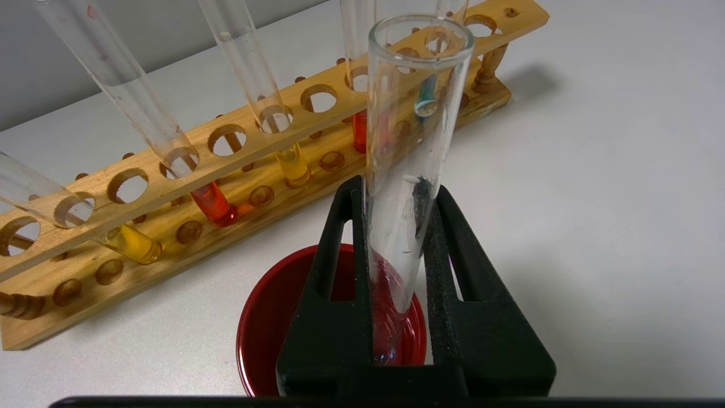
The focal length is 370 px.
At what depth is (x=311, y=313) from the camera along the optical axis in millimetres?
80

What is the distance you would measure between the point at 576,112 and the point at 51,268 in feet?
1.410

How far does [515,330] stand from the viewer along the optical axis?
0.072m

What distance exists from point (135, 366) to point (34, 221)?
110 millimetres

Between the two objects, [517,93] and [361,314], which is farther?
[517,93]

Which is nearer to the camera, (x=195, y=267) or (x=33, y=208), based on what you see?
(x=33, y=208)

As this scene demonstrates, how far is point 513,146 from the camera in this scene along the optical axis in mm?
300

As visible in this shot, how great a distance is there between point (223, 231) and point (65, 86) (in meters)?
0.235

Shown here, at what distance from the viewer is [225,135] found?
0.230 meters

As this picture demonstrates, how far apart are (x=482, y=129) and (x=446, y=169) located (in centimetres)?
5.2

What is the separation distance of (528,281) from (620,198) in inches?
3.99

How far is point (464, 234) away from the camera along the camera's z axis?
0.332 ft

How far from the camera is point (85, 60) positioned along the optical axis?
0.134m

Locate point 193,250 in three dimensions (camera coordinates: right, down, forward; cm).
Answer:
(-11.8, 3.5, 26.0)

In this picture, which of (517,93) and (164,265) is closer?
(164,265)

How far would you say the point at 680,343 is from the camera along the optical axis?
22.6 cm

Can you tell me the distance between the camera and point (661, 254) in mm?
252

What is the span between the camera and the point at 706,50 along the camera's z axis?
334 millimetres

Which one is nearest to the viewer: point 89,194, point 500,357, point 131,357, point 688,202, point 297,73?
point 500,357

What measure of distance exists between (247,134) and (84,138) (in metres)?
0.224

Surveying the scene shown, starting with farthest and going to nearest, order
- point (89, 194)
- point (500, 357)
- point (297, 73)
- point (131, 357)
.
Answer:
point (297, 73) → point (131, 357) → point (89, 194) → point (500, 357)

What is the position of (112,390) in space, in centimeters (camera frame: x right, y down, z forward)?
(-15.9, 12.2, 23.3)

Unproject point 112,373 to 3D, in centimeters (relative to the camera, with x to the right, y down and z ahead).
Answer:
(-16.2, 11.3, 23.9)
